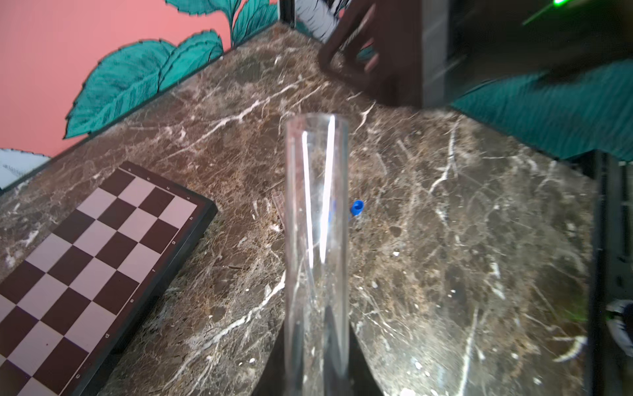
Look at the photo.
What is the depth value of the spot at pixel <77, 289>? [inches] About 9.1 inches.
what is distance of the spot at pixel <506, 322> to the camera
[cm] 27.1 centimeters, roughly.
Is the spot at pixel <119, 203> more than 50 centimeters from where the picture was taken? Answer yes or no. No
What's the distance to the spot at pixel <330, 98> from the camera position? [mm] 440 millimeters, roughly.
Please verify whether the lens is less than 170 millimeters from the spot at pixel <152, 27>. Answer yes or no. No
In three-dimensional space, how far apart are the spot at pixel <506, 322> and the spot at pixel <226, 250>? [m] Best guess: 0.360 meters.
